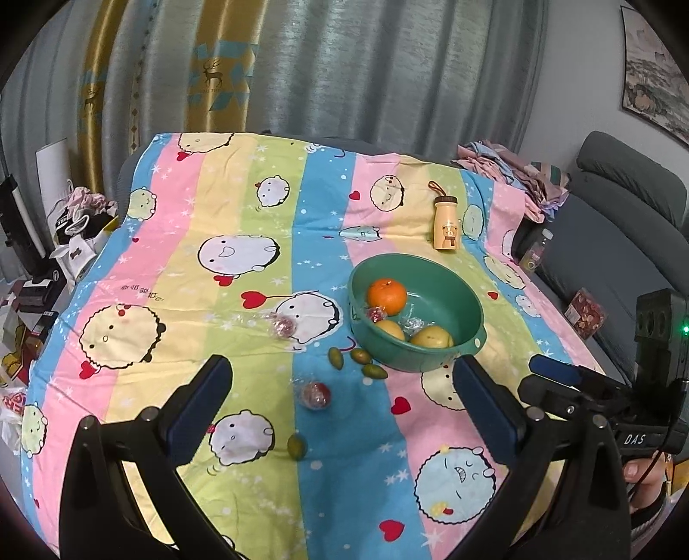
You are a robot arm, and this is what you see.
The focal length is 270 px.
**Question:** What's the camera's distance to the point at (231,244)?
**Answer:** 50.6cm

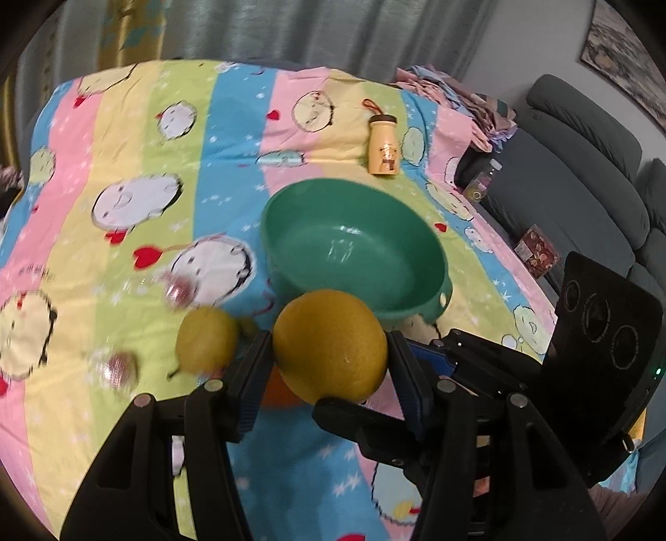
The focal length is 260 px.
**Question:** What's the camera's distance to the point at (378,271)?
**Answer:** 33.5cm

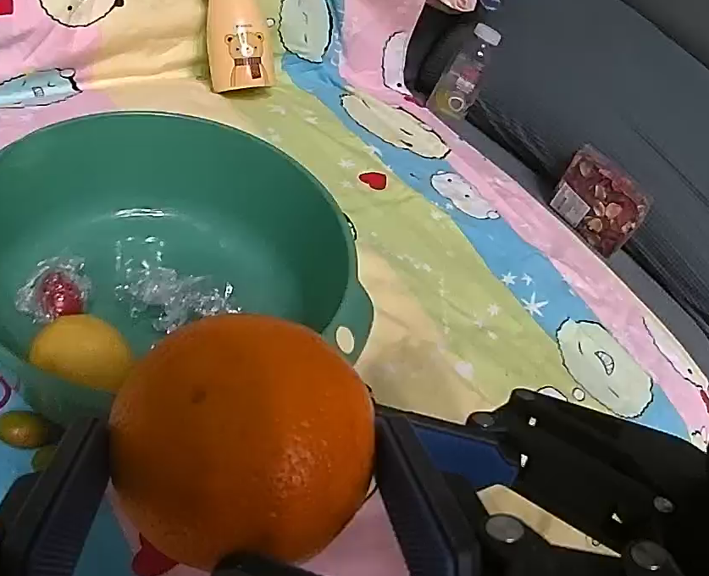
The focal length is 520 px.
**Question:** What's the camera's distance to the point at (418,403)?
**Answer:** 30.9cm

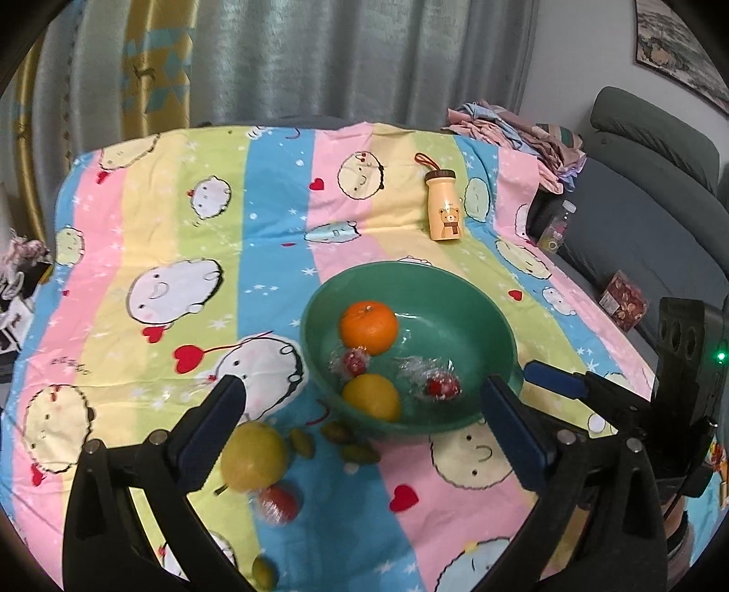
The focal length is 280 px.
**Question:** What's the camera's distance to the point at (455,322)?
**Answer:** 32.8cm

